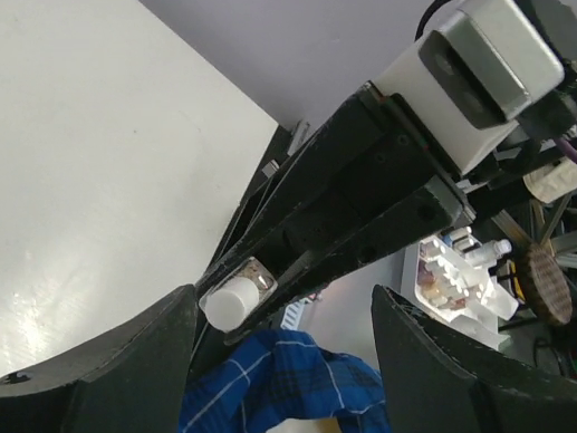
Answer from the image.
Which of the surface at (174, 262) and the surface at (576, 404) is at the front, depth-wise? Tell me briefly. The surface at (576, 404), by the look of it.
Tell me the distance from the viewpoint to the surface at (262, 349). I need it in cm. Tell me briefly. It's 53.4 cm away.
How far into the scene is the surface at (478, 404), counting from the camera? I need it in cm. Tell me briefly. Approximately 6.3 cm.
The surface at (295, 173) is how far from the camera? I need it in cm. Tell me briefly. The camera is 20.6 cm from the surface at (295, 173).
